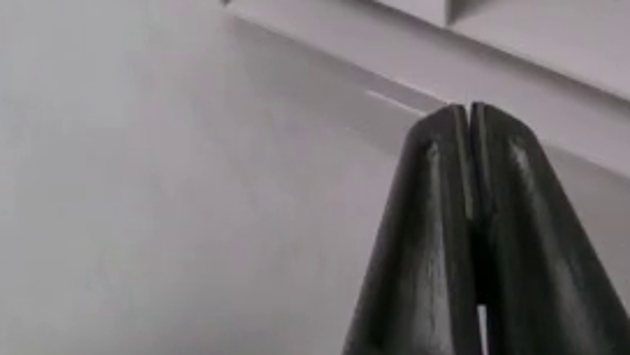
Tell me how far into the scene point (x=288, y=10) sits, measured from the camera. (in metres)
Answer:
0.849 m
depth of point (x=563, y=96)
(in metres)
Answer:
0.746 m
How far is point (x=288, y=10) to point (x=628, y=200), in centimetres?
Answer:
41.7 cm
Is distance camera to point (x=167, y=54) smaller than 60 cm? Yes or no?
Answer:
no
